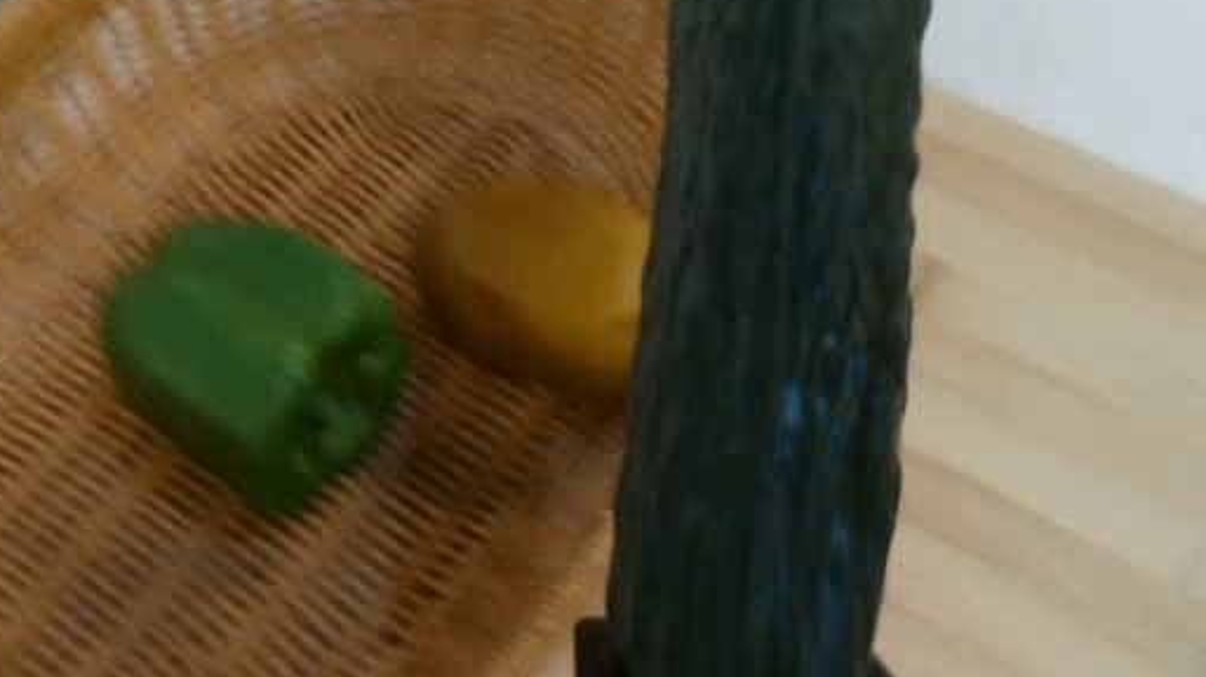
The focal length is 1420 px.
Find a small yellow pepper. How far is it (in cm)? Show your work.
Pixel: (541, 276)
Edges: (514, 380), (542, 182)
Size in the image = √((542 - 514)² + (380 - 182)²) = 200 px
Real size ≈ 5.8 cm
Distance from the camera = focal length · real size / size in the image = 1420 · 5.8 / 200 = 41.2 cm
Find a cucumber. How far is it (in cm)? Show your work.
Pixel: (779, 339)
Edges: (633, 383), (904, 410)
Size in the image = √((904 - 633)² + (410 - 383)²) = 272 px
Real size ≈ 2.8 cm
Distance from the camera = focal length · real size / size in the image = 1420 · 2.8 / 272 = 14.6 cm
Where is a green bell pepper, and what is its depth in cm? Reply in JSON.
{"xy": [259, 356], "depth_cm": 37.9}
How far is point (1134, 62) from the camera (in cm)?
49.5
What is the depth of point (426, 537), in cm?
41.6
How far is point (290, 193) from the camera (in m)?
0.476
